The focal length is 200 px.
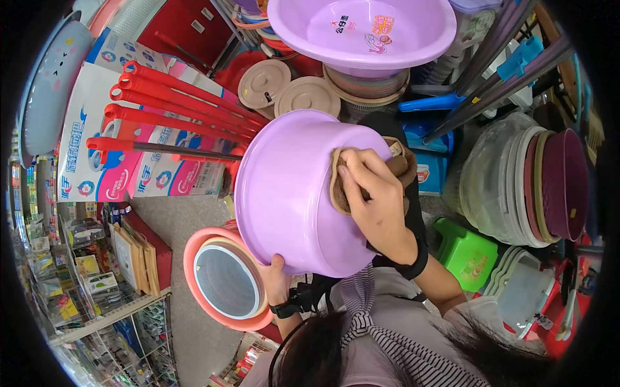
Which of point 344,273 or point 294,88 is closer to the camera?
point 344,273

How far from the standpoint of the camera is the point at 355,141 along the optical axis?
0.831ft

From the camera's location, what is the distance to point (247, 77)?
0.646 m

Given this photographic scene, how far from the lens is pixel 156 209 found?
111.6cm

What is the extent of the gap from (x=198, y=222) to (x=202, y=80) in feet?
2.694

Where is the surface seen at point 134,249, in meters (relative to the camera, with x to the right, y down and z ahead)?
(-1.002, 0.335, 0.772)

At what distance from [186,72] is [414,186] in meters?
0.683

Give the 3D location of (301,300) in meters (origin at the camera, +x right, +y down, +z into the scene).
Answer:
(-0.015, 0.225, 0.361)

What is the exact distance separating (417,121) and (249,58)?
863 mm

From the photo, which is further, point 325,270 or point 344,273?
point 344,273

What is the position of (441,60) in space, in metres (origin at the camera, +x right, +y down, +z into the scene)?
(0.407, -0.398, 0.401)

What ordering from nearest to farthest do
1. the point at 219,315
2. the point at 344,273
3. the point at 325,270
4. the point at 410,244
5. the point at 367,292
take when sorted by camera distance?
the point at 410,244 < the point at 325,270 < the point at 344,273 < the point at 367,292 < the point at 219,315

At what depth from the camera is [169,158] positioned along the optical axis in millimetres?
532

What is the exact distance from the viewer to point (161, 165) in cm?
51.8

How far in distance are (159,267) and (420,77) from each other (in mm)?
1625

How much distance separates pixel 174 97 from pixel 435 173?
35.41 inches

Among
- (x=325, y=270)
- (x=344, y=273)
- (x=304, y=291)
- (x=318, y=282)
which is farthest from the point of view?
(x=318, y=282)

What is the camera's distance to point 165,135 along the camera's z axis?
18.29 inches

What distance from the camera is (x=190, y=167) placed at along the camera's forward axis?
0.662m

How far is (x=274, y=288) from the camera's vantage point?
12.75 inches

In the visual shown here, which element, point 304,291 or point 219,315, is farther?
point 219,315

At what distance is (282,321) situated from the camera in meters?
0.338

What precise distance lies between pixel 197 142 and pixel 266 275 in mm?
557
